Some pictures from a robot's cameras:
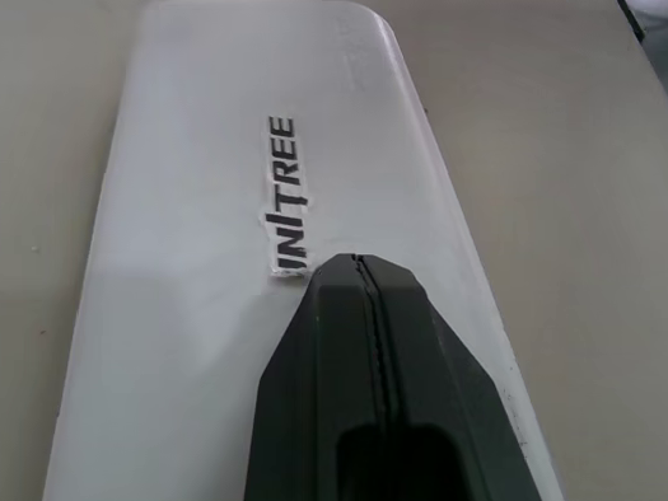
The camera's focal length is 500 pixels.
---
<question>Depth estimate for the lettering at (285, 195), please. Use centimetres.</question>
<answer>About 11.2 centimeters.</answer>
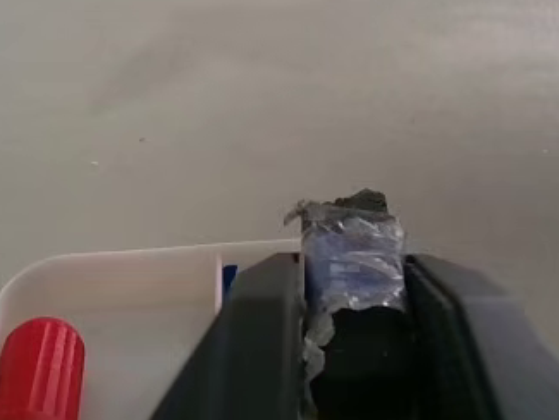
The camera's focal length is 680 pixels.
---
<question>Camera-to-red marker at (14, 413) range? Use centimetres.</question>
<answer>About 12.5 centimeters.</answer>
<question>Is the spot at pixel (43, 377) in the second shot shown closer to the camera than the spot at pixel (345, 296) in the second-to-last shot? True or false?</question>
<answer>False.</answer>
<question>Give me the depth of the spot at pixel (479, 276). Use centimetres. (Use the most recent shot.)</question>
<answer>About 8.6 centimeters.</answer>
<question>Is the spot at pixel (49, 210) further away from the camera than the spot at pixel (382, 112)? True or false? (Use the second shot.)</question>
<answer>False.</answer>
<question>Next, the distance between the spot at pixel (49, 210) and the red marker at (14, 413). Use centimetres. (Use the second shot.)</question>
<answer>About 7.4 centimeters.</answer>
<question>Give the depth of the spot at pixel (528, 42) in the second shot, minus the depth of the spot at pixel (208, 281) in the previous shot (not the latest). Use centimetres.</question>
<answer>19.4 centimeters.</answer>
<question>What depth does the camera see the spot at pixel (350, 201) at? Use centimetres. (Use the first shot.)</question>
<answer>About 11.2 centimeters.</answer>
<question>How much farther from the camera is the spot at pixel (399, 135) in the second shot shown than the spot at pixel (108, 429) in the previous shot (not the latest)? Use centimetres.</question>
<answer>14.4 centimeters.</answer>
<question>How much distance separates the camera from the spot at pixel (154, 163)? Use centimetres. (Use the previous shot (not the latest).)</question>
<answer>About 11.7 centimeters.</answer>
